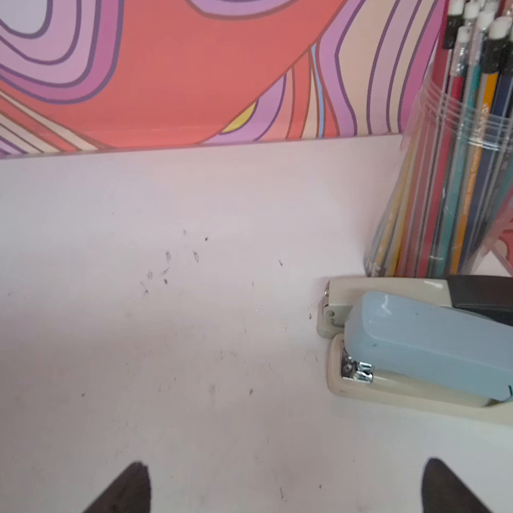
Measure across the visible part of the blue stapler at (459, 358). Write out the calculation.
True size ~ 6.7 cm
Edges: (450, 414), (467, 312)
Size in pixels = sqrt((467 - 450)**2 + (414 - 312)**2) = 103 px
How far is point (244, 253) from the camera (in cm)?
32.0
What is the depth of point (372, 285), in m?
0.249
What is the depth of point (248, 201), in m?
0.364
